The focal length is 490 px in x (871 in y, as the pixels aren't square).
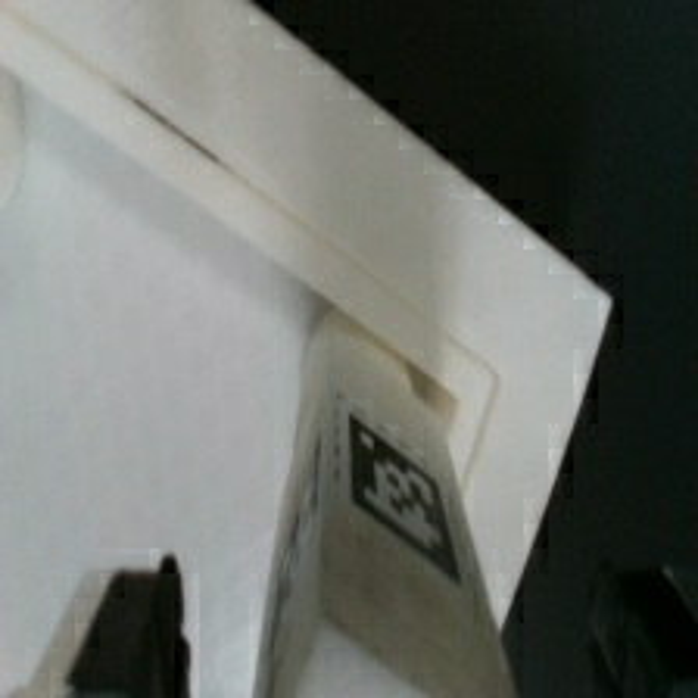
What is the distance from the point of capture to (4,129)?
0.126m

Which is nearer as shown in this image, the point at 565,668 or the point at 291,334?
the point at 291,334

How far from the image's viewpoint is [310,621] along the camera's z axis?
0.202 ft

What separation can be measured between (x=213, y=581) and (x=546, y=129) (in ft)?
0.415

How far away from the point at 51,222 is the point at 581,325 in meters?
0.141

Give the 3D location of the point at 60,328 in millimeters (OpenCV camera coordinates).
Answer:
(-84, -2, 142)

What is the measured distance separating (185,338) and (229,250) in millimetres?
20

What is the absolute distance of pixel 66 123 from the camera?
13.2 cm

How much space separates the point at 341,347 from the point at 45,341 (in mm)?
89

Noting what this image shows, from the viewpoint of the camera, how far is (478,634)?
74mm

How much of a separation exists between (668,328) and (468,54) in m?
0.078

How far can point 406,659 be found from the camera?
0.062 m

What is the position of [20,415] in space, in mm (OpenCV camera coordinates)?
(-99, 12, 146)

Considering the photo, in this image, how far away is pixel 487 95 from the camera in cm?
13.6

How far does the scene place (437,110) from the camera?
136mm

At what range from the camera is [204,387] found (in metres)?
0.146

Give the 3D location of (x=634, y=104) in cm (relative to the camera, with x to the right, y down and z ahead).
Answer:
(7.8, -3.8, 13.8)

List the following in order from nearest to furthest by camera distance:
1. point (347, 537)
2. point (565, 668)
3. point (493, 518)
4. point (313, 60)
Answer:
1. point (347, 537)
2. point (313, 60)
3. point (493, 518)
4. point (565, 668)

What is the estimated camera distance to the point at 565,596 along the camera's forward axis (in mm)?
165

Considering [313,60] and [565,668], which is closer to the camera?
[313,60]

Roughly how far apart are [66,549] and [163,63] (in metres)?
0.098

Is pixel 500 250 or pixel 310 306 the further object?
pixel 310 306

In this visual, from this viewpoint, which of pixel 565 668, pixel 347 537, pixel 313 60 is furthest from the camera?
pixel 565 668
